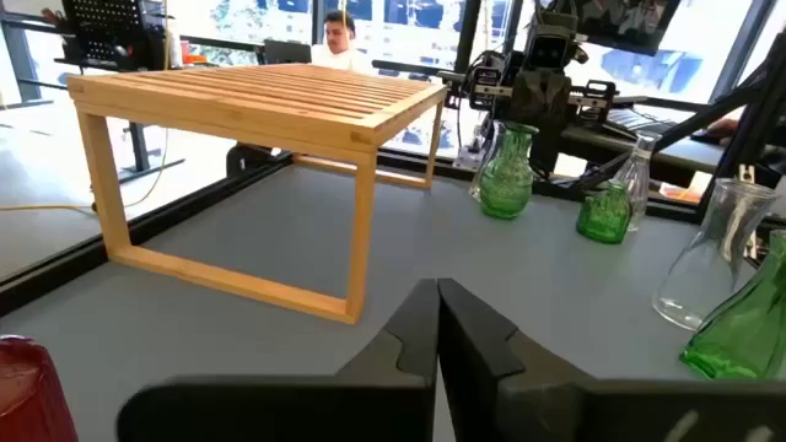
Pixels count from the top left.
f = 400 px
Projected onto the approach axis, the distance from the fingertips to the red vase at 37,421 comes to 0.9cm.
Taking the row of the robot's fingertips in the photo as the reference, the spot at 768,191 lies above it.
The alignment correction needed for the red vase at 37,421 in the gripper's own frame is 13.5cm left and 5.6cm down.
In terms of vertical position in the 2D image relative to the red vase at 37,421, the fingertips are further up.
